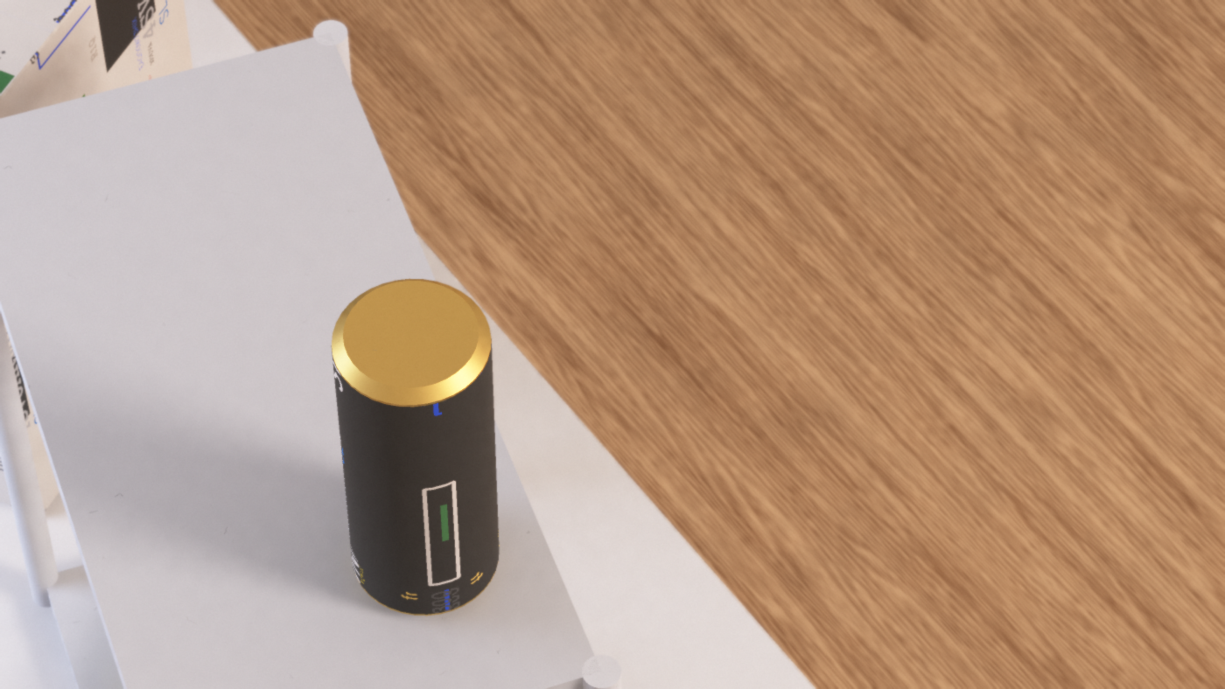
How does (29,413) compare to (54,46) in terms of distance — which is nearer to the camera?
(54,46)

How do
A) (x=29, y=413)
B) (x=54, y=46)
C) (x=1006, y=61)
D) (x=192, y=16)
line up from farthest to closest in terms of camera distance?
(x=1006, y=61) > (x=192, y=16) > (x=29, y=413) > (x=54, y=46)

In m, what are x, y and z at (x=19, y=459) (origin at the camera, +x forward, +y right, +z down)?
(1.560, -0.262, 0.051)

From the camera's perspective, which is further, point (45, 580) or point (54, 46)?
point (45, 580)

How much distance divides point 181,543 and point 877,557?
119.7 centimetres

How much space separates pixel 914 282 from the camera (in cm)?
256.9

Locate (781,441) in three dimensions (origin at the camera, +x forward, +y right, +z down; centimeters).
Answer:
(248.1, 11.9, 6.8)

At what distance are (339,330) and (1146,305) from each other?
146.9 centimetres

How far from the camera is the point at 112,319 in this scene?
4.392ft

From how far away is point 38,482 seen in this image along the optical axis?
166.7cm

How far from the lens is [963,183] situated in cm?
262.7

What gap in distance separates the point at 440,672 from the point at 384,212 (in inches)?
8.38

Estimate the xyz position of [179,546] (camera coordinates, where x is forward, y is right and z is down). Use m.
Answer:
(1.276, -0.157, 0.073)

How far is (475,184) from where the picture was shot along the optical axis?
262.4 cm

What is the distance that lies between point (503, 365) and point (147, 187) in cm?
39.2

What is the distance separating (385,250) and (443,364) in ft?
0.684

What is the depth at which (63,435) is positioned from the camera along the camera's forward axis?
130.5 cm

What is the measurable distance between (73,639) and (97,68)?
26.7cm

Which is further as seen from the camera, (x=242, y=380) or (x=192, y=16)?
(x=192, y=16)

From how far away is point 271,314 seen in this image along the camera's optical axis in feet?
4.398

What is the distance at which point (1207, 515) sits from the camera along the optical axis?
2.444m

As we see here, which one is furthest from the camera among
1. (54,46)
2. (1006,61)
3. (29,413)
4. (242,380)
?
(1006,61)

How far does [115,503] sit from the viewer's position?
4.222 ft
